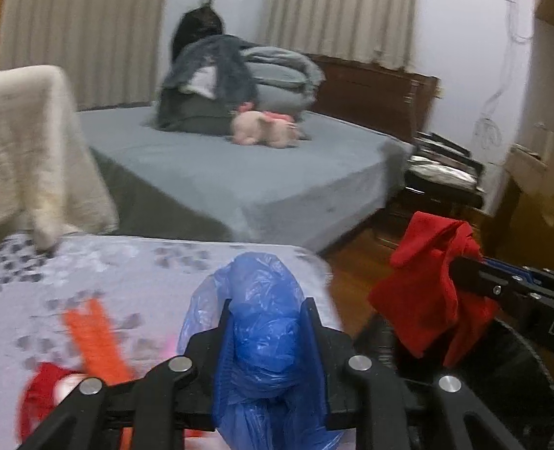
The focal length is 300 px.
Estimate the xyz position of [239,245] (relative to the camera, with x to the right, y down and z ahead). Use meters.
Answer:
(-0.063, 0.035, 0.499)

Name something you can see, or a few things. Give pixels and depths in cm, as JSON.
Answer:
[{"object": "lilac flowered table cover", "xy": [151, 268], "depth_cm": 41.3}, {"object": "crumpled blue plastic bag", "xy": [264, 337], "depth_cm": 10.7}, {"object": "red cloth", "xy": [426, 288], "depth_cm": 18.8}]

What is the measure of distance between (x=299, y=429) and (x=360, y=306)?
1140 mm

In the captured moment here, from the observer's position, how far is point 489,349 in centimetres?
38.0

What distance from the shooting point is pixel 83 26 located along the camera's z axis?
159.2 cm

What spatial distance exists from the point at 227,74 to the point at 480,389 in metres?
1.506

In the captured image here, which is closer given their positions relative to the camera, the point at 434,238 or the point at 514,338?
the point at 434,238

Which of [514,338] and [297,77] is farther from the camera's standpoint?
[297,77]

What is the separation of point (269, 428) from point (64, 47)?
2617 millimetres

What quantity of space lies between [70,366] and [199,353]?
27.9 cm

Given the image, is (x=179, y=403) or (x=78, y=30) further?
(x=78, y=30)

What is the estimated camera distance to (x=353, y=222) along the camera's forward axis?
4.589ft

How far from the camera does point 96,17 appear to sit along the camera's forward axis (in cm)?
163.6

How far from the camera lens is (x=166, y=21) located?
221.0 centimetres

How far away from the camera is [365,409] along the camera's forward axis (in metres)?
0.062

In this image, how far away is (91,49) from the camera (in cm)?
176.1

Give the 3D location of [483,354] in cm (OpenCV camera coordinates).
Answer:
(35.1, 21.7, 38.4)

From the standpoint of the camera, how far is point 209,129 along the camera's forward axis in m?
1.431
